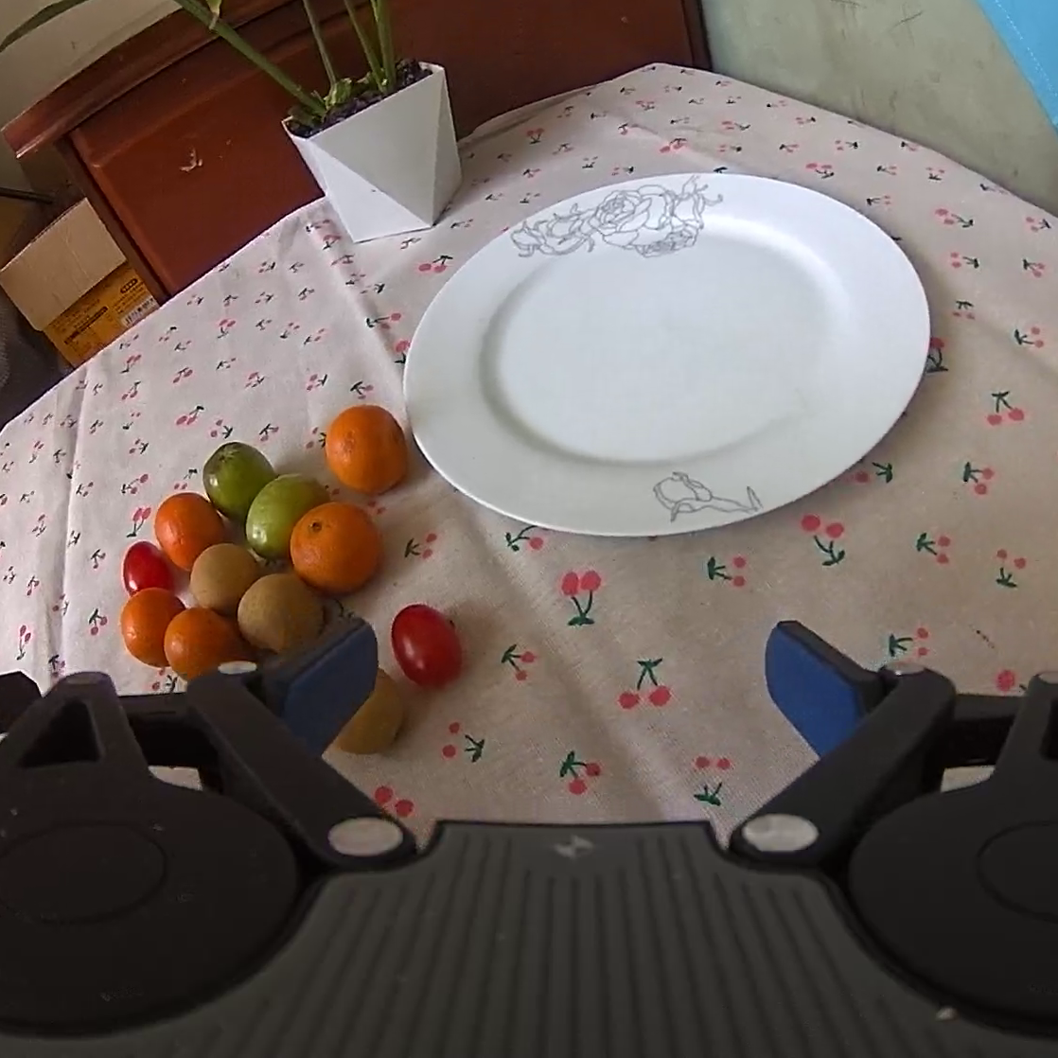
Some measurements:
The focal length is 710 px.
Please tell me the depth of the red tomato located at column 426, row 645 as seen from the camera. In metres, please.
0.194m
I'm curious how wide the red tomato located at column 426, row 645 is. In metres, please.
0.019m
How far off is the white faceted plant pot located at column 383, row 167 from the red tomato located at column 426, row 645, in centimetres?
26.4cm
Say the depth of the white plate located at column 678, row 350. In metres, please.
0.256m
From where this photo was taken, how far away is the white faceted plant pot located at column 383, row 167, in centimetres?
34.3cm
